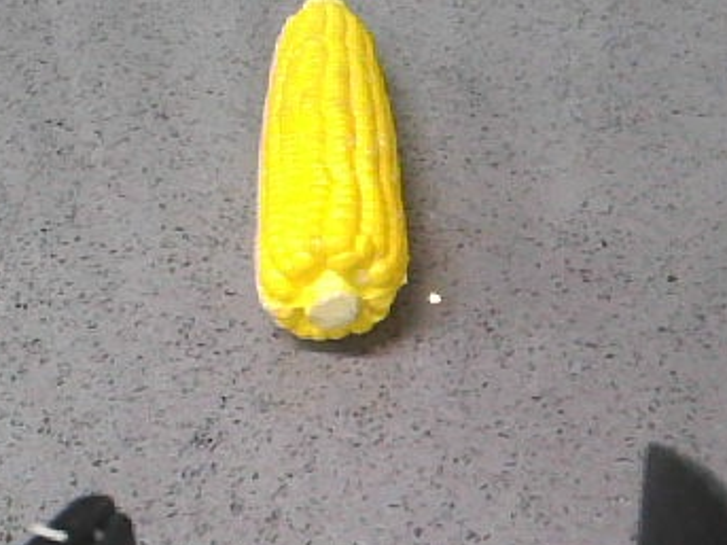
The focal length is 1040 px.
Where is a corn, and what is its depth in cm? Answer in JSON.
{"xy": [329, 187], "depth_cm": 32.4}
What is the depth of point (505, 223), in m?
0.383
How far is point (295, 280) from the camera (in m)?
0.316
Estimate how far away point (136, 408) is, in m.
0.327
